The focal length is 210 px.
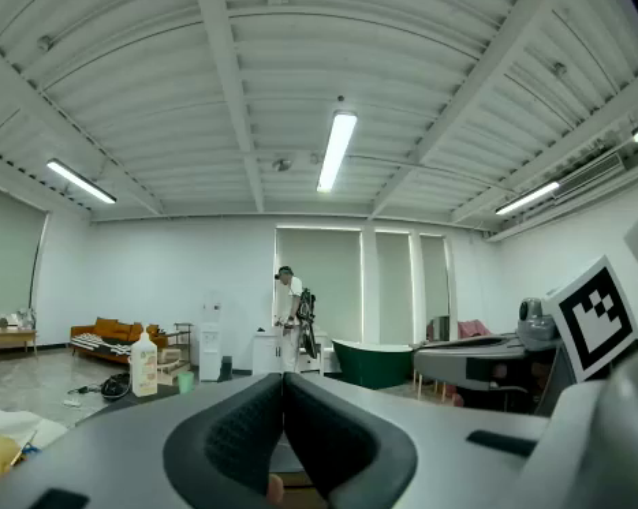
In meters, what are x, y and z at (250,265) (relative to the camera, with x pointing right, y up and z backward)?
(-1.155, -0.179, -3.378)

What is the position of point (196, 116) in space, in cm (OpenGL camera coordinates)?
(-113.9, 139.8, -162.0)

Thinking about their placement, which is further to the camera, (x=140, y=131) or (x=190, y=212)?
(x=190, y=212)

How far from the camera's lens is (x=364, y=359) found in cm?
267.2

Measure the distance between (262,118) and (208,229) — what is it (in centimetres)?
230.7

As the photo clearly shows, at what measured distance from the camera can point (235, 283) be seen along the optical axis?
3244 millimetres

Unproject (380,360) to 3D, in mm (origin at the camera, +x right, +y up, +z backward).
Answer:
(923, -1503, -2758)

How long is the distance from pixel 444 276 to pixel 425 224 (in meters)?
1.121

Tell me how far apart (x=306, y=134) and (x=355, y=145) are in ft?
1.971

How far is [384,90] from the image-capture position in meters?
1.616

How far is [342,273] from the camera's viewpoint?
3749mm

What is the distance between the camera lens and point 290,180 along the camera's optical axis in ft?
9.828

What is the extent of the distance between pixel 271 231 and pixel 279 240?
22.6cm

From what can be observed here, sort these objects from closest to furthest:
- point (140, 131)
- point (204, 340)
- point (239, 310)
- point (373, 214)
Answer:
point (140, 131), point (204, 340), point (239, 310), point (373, 214)

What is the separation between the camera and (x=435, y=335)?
371.5 cm

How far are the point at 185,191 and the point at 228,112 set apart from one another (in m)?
1.834

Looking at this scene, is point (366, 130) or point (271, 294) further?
point (271, 294)

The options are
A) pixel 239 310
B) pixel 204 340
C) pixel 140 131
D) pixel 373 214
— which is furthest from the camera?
pixel 373 214

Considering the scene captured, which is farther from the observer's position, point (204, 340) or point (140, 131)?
point (204, 340)

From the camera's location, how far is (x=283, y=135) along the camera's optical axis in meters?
2.110

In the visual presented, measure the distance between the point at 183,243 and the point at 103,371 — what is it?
2.518 m

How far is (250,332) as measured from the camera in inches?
121.26

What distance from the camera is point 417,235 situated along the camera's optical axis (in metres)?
4.128
